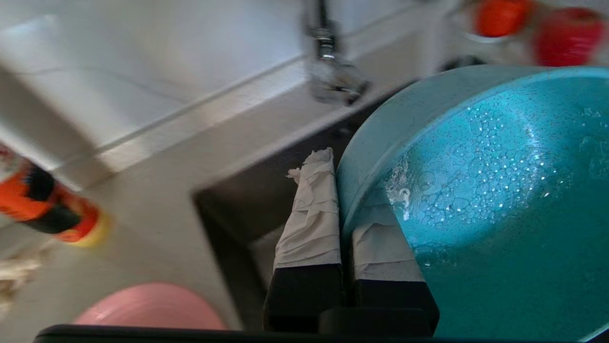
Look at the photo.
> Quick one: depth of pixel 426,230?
15.5 centimeters
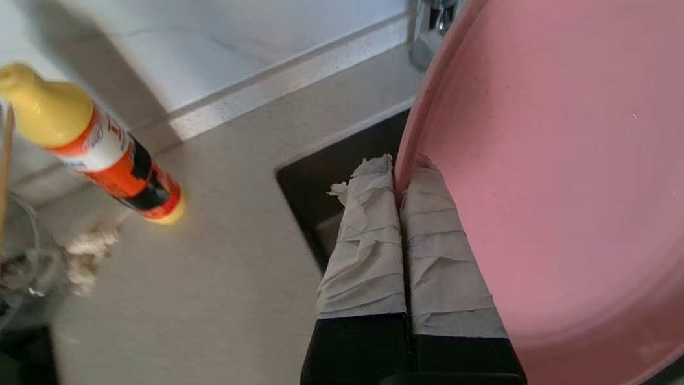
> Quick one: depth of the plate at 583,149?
16.8 centimeters
